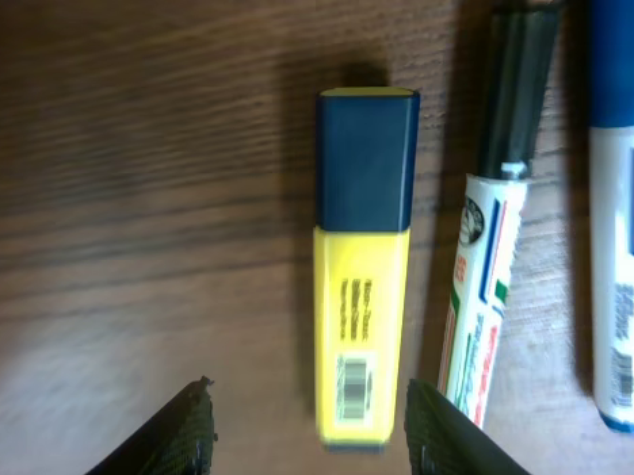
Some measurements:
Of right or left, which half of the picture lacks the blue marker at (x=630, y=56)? left
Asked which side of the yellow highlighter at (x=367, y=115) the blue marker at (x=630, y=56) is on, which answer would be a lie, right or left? left
